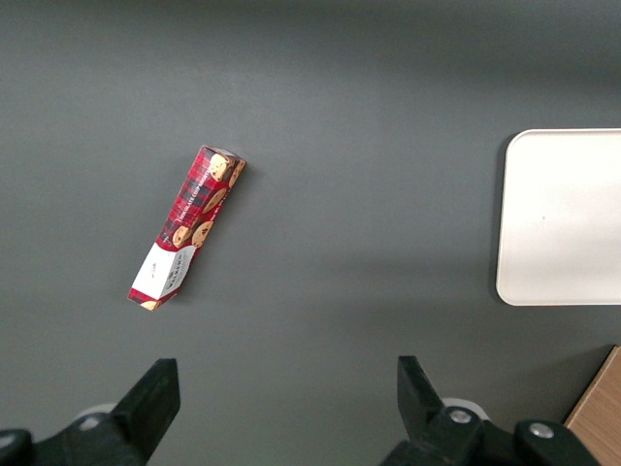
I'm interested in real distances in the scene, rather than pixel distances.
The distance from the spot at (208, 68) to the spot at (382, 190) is 28.7 centimetres.
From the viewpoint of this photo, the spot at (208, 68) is 49.7 centimetres away.
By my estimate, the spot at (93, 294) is 55.0 centimetres from the camera.
